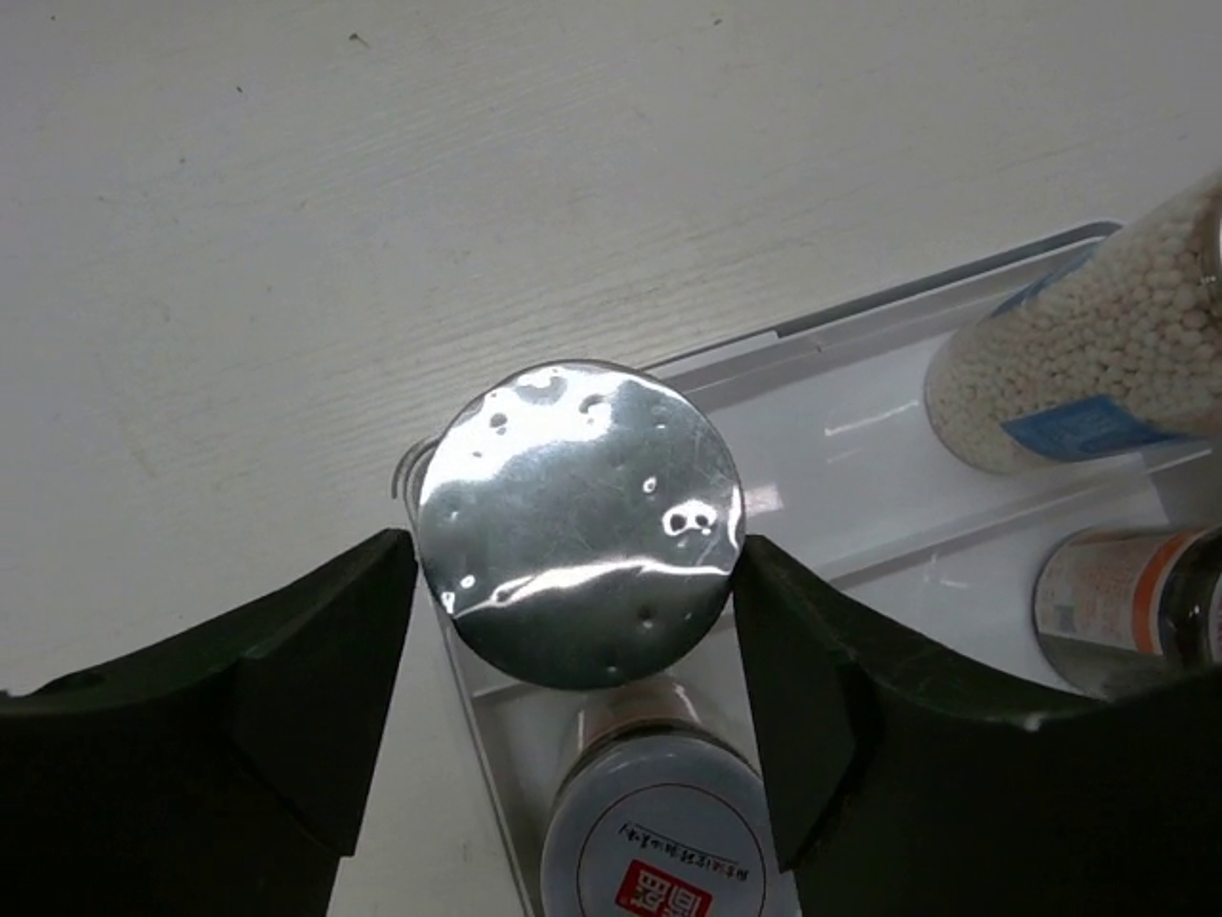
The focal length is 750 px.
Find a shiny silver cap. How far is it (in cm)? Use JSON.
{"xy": [579, 514], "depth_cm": 12.9}
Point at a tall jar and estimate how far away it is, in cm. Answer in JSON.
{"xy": [1096, 363], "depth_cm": 18.9}
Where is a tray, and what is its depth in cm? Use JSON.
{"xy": [940, 543], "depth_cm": 27.8}
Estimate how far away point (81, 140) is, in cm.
31.3
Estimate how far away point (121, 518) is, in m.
0.294
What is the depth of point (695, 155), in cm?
30.5
